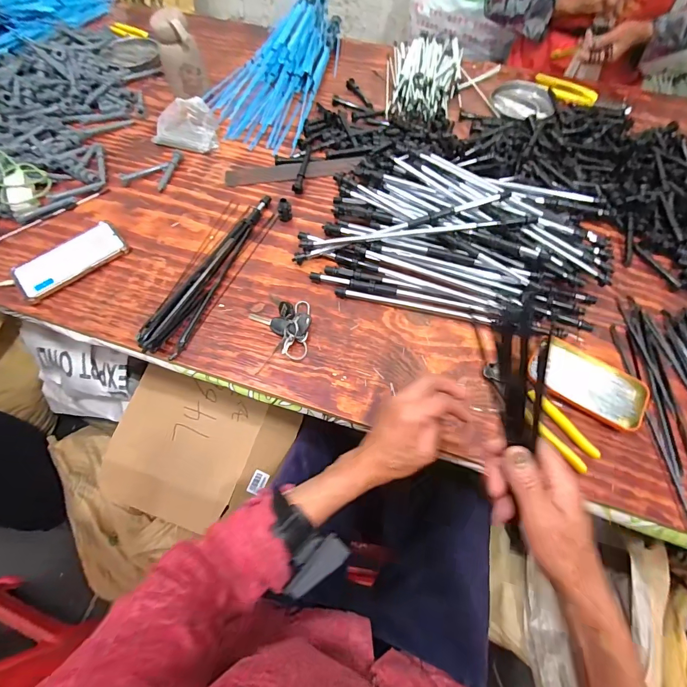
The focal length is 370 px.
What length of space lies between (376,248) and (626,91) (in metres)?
0.689

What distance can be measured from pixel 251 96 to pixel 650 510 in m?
0.931

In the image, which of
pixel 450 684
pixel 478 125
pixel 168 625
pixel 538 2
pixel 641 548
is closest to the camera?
pixel 168 625

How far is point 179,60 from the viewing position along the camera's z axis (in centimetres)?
70.8

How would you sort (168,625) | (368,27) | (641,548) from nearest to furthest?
(168,625) < (641,548) < (368,27)

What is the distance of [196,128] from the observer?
0.706 metres

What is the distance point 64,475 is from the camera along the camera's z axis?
0.921 metres

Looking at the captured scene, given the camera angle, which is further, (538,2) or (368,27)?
(368,27)

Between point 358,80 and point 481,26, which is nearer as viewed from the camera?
point 358,80

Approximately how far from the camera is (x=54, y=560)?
3.398ft

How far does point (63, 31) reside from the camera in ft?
2.813

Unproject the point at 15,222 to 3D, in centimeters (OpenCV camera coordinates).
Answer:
(-55.4, -20.4, 61.9)

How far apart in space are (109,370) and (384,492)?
638 mm

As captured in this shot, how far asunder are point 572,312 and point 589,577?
14.20 inches

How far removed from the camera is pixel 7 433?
40.58 inches

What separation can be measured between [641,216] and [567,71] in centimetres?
59.8

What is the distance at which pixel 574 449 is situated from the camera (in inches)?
17.89

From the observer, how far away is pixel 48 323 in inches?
22.21

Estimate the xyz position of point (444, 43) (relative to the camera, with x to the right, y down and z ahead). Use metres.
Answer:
(0.228, -0.682, 0.832)

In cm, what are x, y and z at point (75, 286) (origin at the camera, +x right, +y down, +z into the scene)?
(-41.8, -8.8, 57.1)

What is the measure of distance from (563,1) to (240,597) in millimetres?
1335

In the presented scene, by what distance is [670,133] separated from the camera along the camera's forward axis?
66.9 cm

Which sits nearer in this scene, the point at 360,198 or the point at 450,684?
the point at 450,684
